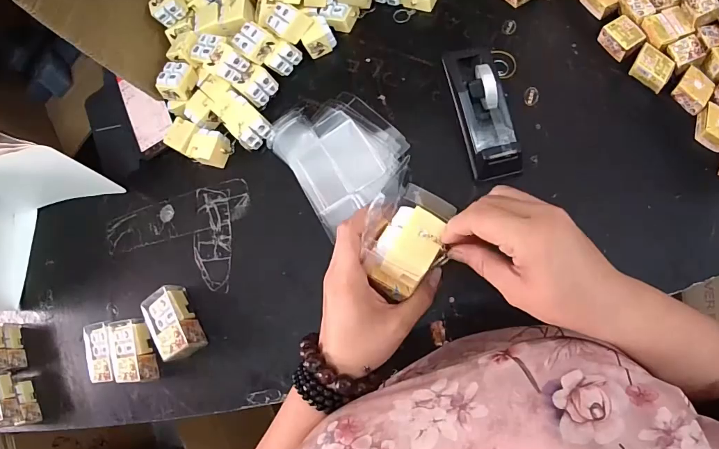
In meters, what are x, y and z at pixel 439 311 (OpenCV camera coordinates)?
(0.091, 0.098, 0.471)

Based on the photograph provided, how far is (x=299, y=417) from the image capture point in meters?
0.329

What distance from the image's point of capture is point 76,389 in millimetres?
570

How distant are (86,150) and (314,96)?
529mm

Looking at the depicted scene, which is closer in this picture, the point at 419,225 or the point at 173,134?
the point at 419,225

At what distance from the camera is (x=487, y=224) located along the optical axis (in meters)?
0.256

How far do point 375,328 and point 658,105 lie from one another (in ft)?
1.571

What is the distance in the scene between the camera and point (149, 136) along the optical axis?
59.9 cm

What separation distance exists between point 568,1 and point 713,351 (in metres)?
0.518

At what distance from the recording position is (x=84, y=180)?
0.586 m

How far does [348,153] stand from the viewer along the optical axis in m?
0.523

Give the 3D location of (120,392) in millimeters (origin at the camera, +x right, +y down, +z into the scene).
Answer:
(-375, 248, 546)

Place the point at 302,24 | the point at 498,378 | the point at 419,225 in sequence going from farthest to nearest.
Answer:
the point at 302,24 → the point at 419,225 → the point at 498,378

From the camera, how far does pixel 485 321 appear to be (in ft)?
1.507

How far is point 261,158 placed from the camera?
561 millimetres

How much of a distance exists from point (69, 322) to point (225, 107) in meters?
0.455

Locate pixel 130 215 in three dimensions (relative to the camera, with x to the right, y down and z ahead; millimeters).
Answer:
(-362, -20, 607)

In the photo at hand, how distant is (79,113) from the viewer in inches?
26.13

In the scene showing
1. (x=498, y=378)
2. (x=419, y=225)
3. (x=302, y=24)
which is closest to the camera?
(x=498, y=378)

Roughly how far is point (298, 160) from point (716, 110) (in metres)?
0.569

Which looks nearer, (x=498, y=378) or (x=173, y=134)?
(x=498, y=378)

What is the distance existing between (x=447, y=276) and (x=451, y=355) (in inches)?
4.29
